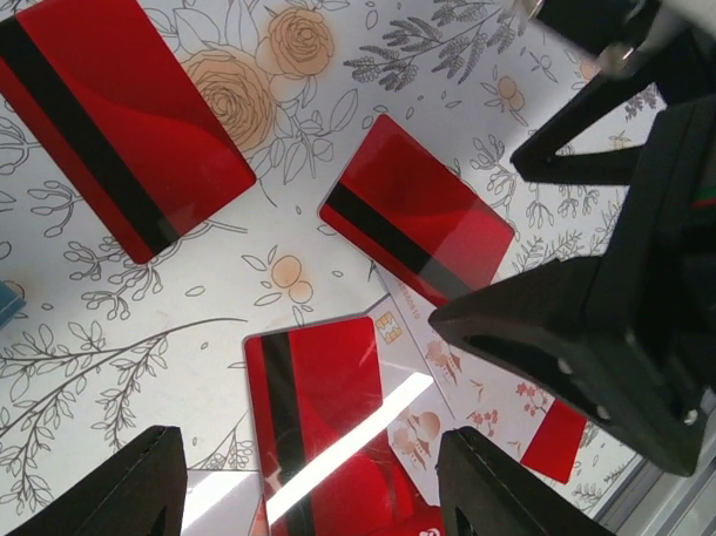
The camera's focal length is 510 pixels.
Q: Scanning this image left to right, as in English, would you reach the red card at x=76, y=60 after or before the centre?
A: before
Q: Trimming one side off the image so that the red card at x=76, y=60 stays in, which side goes, the left or right?
A: right
Q: Once the photo is flipped top to bottom, which side of the frame holds the floral table cover at x=114, y=360, left or right?
A: left
